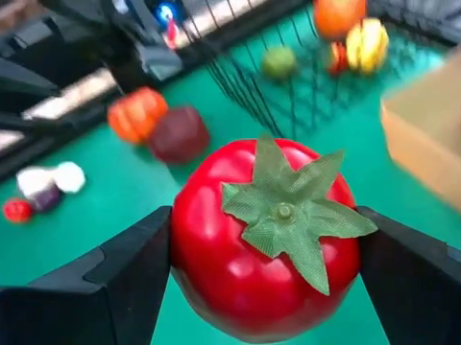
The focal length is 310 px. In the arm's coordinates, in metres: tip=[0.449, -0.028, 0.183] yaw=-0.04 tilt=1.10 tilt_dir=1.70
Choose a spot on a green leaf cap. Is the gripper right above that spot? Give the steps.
Green leaf cap: pixel (266, 241)
Where the gripper would land: (270, 223)
Error right in the picture: about 0.003 m
Error up in the picture: about -0.017 m
Picture right, in the arm's axes = (cos(yaw), sin(yaw)) = (cos(-0.04), sin(-0.04)) = (0.999, -0.040)
Picture up, in the arm's axes = (-sin(yaw), cos(yaw)) = (0.040, 0.999)
Move = error right * picture right + error up * picture up = 0.003 * (0.999, -0.040) + (-0.017) * (0.040, 0.999) = (0.002, -0.017) m
Target = tip + move = (0.449, -0.028) + (0.002, -0.017) = (0.451, -0.045) m
Distance to move = sqrt(0.002^2 + (-0.017)^2) = 0.017 m
Lined up (within 0.02 m)? 0.017 < 0.02, so yes
